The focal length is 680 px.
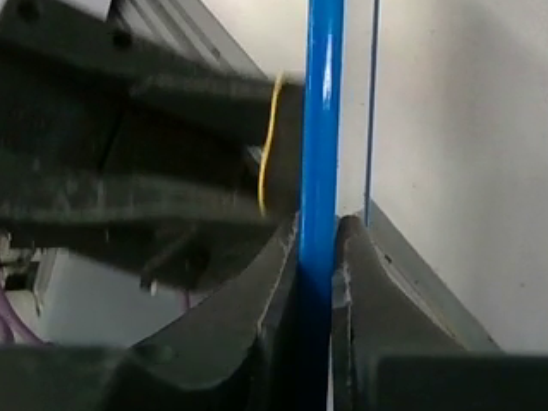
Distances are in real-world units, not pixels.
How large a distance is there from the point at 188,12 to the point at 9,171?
48.0 cm

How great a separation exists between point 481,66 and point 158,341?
0.319 meters

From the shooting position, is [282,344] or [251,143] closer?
[282,344]

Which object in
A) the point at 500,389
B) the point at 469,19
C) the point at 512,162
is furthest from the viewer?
the point at 469,19

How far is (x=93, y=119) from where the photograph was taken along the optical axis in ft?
0.813

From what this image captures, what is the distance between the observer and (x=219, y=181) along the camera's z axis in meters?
0.265

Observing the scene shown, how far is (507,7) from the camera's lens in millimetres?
345

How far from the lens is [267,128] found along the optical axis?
0.227m

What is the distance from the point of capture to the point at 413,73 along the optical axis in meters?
0.404

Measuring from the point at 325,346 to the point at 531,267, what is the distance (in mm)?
259

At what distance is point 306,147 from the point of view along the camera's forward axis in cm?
11.0

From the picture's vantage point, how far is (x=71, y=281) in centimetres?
91.3

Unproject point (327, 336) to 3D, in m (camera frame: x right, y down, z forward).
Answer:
(0.009, 0.021, 0.108)

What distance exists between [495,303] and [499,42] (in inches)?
5.57

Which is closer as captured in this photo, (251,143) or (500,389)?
(500,389)

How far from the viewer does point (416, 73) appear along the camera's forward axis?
0.402 m

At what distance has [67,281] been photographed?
926 millimetres

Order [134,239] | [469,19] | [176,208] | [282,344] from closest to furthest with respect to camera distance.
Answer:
[282,344] < [176,208] < [134,239] < [469,19]

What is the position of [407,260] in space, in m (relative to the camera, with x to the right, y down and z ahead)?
(0.083, 0.034, 0.412)

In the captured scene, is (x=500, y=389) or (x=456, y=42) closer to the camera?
(x=500, y=389)

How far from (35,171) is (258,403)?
0.162m

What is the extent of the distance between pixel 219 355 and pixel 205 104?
0.156 m

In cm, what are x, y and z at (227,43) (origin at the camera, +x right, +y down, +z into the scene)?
(-4.0, -14.4, 59.8)
